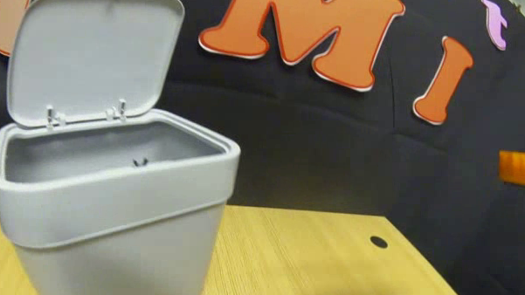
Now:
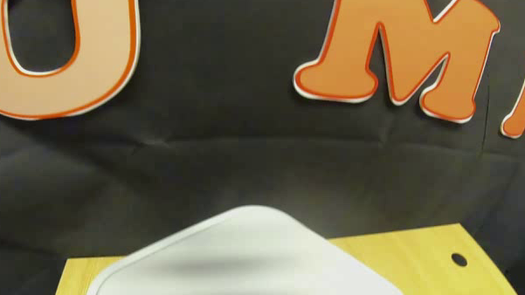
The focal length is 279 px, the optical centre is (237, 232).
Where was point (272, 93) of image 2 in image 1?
[186, 51]
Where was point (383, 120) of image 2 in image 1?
[279, 78]
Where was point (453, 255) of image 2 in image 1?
[372, 237]
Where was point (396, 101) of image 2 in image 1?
[287, 62]
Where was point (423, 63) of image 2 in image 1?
[312, 33]
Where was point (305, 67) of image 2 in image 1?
[208, 30]
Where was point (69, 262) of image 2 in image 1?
hidden
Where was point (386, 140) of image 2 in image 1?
[283, 98]
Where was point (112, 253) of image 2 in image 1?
hidden
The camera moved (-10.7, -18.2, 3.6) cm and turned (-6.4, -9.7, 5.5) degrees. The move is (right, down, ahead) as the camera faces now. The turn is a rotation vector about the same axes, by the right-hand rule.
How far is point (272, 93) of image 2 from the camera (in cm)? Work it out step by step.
In image 1: (186, 51)
Lens distortion: too large to triangulate
Depth ~ 30.0 cm
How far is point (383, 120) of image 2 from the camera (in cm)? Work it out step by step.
In image 1: (279, 78)
Lens distortion: too large to triangulate
Depth ~ 34.5 cm
